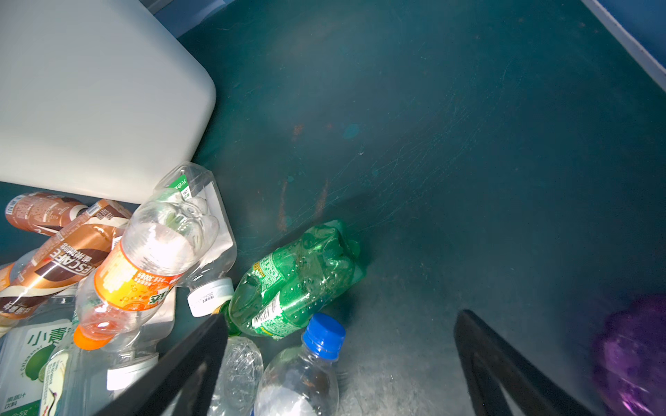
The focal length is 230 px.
Would shifting the gripper slightly rightward, as seen by the camera, bring it nearer to the white cap at x=209, y=296?
Options: no | yes
no
Would someone who claims the white cap at x=209, y=296 lies right of the image centre be mistaken?
Options: no | yes
yes
